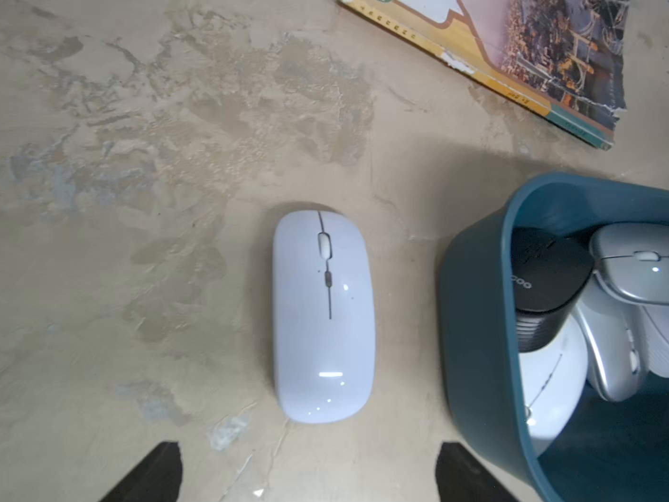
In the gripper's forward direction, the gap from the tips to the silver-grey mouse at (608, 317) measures 11.5 cm.
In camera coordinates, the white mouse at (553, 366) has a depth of 18.7 cm.
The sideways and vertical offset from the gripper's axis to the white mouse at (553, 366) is 14.2 cm to the right and 4.1 cm down.
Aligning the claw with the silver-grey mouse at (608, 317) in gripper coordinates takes 19.7 cm to the right and 3.1 cm down.
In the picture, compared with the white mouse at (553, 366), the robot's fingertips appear lower.
